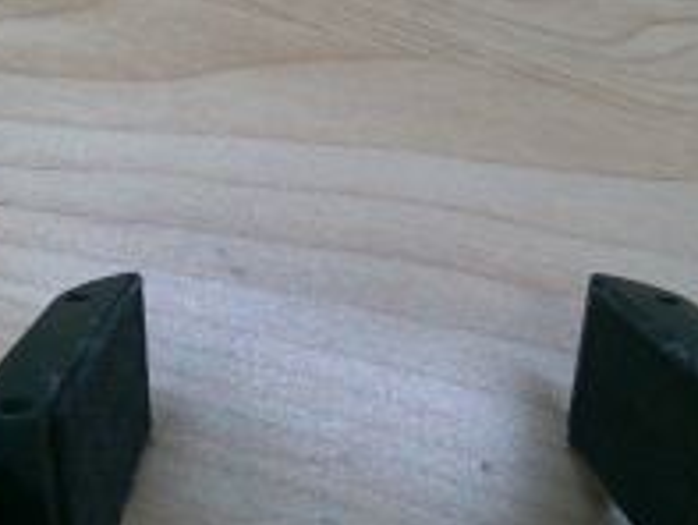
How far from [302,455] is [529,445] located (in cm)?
3.2

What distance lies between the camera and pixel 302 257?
0.123 m

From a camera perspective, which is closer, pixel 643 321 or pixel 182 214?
pixel 643 321

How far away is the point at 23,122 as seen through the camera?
0.134 m

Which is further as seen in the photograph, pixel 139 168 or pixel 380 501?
pixel 139 168

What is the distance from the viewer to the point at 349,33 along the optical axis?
0.149 metres

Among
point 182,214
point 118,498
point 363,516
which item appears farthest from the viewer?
point 182,214

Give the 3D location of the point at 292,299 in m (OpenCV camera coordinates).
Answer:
(-0.009, 0.006, 0.119)

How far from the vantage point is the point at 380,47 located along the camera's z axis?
148mm

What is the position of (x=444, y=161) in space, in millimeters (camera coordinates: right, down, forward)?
(16, -17, 135)

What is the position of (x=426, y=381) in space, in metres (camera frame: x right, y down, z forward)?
(0.011, 0.018, 0.114)

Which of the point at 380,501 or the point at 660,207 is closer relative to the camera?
the point at 380,501

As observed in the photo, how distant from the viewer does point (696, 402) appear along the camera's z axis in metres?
0.074

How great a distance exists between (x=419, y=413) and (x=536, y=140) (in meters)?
0.056

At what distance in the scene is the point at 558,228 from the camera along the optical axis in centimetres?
12.9

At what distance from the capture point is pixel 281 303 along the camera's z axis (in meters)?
0.119

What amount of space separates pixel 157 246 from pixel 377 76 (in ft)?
0.172

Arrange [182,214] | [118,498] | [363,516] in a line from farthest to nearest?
[182,214], [363,516], [118,498]

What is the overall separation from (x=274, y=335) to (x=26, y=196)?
4.9 cm

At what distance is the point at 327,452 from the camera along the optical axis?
0.107 metres

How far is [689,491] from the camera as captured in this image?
0.245 feet

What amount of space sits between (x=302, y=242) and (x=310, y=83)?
1.35 inches
